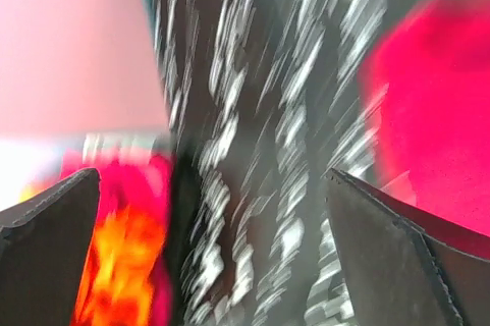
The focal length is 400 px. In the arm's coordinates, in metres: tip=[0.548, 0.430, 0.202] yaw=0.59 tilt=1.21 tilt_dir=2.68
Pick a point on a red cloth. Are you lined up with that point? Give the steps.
Red cloth: at (450, 76)
Going straight down, the gripper lands at: (413, 169)
Offset right in the image ≈ 0.025 m
Offset up in the image ≈ 0.053 m
Image right, in the arm's axes = (cos(yaw), sin(yaw)) = (cos(0.59), sin(0.59)) = (0.831, 0.556)
Image up, in the arm's axes = (-sin(yaw), cos(yaw)) = (-0.556, 0.831)
Move = offset right × image right + offset up × image up = 0.025 × (0.831, 0.556) + 0.053 × (-0.556, 0.831) = (-0.009, 0.058) m
New position = tip + move = (0.548, 0.430) + (-0.009, 0.058) = (0.539, 0.488) m
Distance to move = √((-0.009)² + 0.058²) = 0.059 m
Lined up (within 0.02 m)? 0.059 ≥ 0.02, so no
